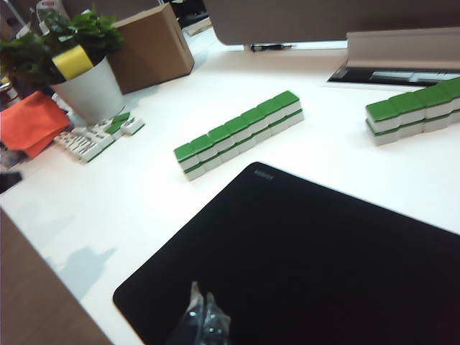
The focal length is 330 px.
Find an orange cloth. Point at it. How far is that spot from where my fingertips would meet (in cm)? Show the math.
Where the fingertips would meet: at (203, 298), depth ~ 9.6 cm
Orange cloth: at (28, 122), depth ~ 81.6 cm
Ahead = object depth - fingertip depth = 81.6 - 9.6 = 72.0 cm
Right of the fingertips ~ -50.2 cm
Down from the fingertips ~ -15.9 cm
Distance = sqrt(ahead**2 + right**2 + down**2) = sqrt(72.0**2 + (-50.2)**2 + (-15.9)**2) = 89.2 cm
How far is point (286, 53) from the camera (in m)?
0.818
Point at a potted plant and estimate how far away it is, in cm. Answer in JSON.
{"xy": [92, 90], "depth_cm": 78.7}
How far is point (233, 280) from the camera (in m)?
0.377
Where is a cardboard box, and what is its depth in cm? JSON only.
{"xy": [151, 47], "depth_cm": 88.4}
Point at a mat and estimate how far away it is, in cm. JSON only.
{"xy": [310, 259], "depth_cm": 36.4}
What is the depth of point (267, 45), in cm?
88.3
